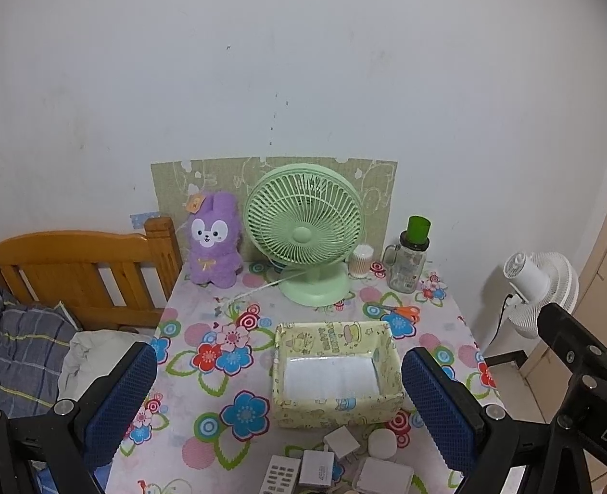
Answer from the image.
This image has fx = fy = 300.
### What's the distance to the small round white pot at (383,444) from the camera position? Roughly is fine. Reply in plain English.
The estimated depth of the small round white pot at (383,444) from the camera is 381 mm.

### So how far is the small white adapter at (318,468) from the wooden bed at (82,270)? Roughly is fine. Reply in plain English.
A string stretched from the small white adapter at (318,468) to the wooden bed at (82,270) would measure 873 mm.

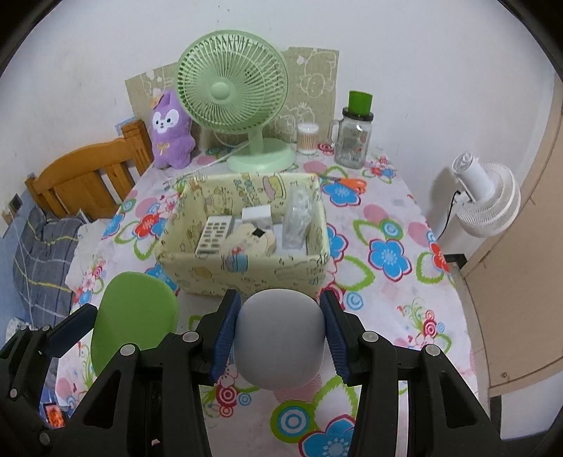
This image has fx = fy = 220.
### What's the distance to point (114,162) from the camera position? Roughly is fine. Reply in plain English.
The estimated depth of point (114,162) from the camera is 560 mm.

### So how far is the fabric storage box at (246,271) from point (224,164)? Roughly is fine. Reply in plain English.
A string stretched from the fabric storage box at (246,271) to point (224,164) would measure 387 mm.

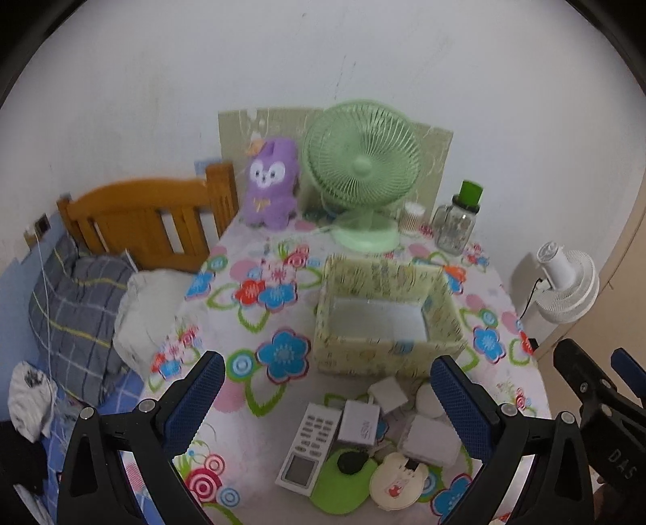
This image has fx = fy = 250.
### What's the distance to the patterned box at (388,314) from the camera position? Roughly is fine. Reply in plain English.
The estimated depth of the patterned box at (388,314) from the camera is 420 mm.

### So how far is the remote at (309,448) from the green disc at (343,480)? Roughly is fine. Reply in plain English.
A string stretched from the remote at (309,448) to the green disc at (343,480) would measure 62 mm.

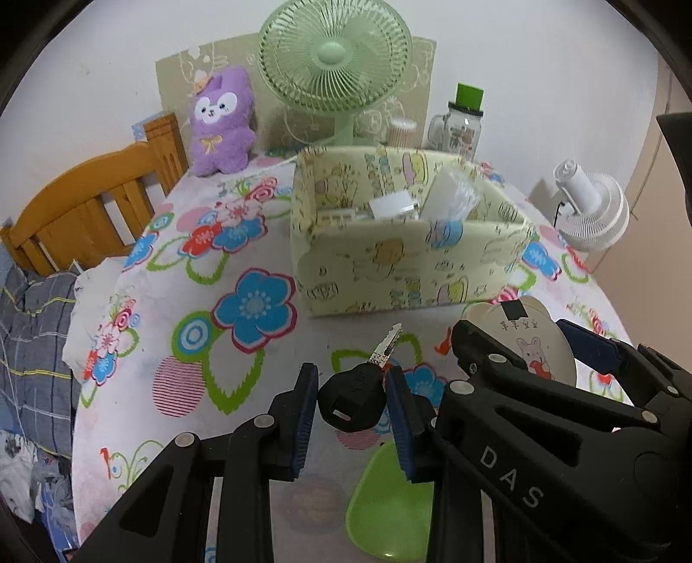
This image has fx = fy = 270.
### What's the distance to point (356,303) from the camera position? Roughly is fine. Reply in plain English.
The estimated depth of point (356,303) from the camera is 222 mm.

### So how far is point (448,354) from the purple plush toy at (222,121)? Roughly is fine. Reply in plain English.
A string stretched from point (448,354) to the purple plush toy at (222,121) would measure 511 mm.

